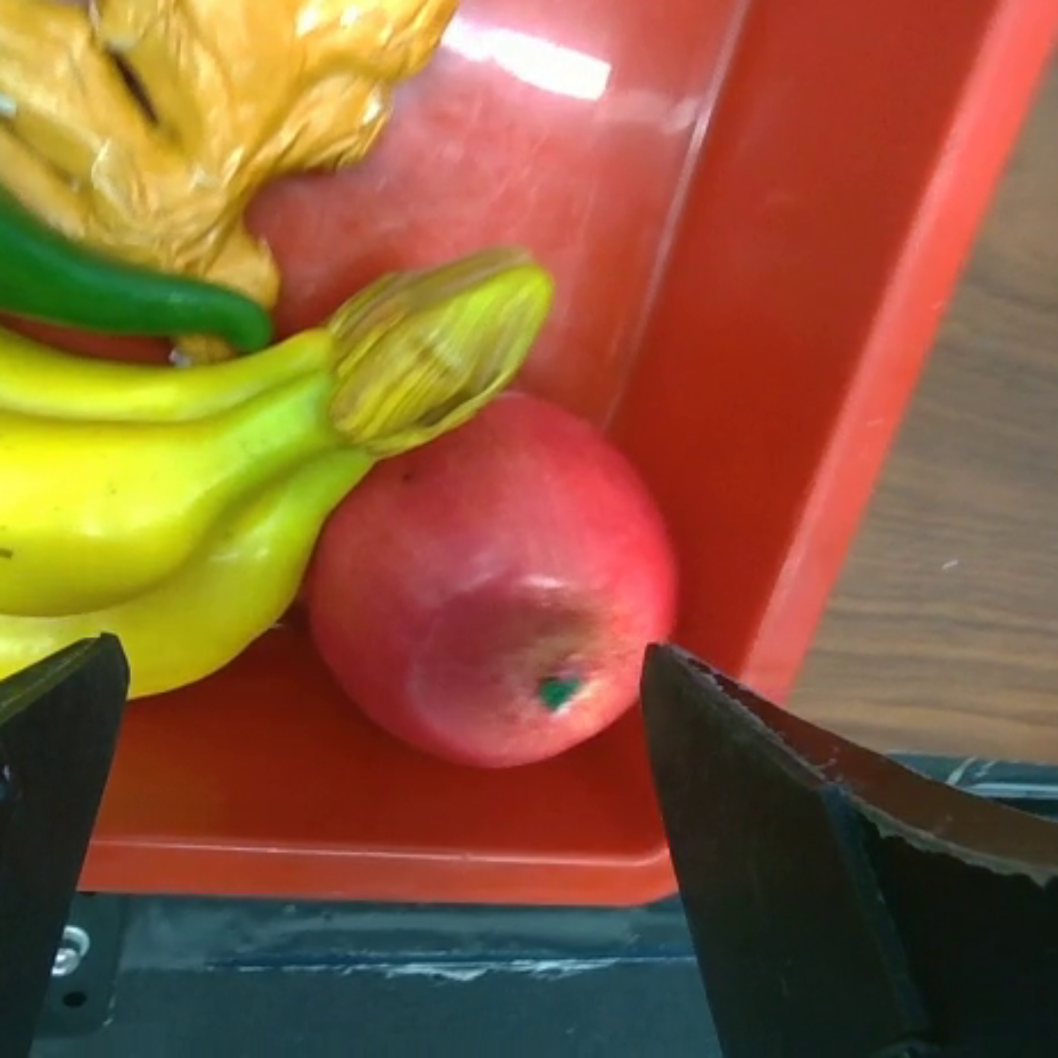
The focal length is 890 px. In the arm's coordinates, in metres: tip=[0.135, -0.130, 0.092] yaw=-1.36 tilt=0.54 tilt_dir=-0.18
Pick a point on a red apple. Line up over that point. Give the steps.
Red apple: pixel (494, 581)
Where the gripper would land: (357, 604)
Gap right in the picture ≈ 0.024 m
Gap up in the picture ≈ 0.007 m
Picture right, in the arm's axes = (cos(yaw), sin(yaw)) = (cos(-1.36), sin(-1.36)) = (0.209, -0.978)
Picture up, in the arm's axes = (-sin(yaw), cos(yaw)) = (0.978, 0.209)
Move = gap right × picture right + gap up × picture up = 0.024 × (0.209, -0.978) + 0.007 × (0.978, 0.209) = (0.012, -0.022) m
New position = tip + move = (0.135, -0.130) + (0.012, -0.022) = (0.147, -0.152) m
Length of the move = √(0.012² + (-0.022)²) = 0.025 m
Lined up before the move (within 0.02 m)? 0.025 ≥ 0.02, so no
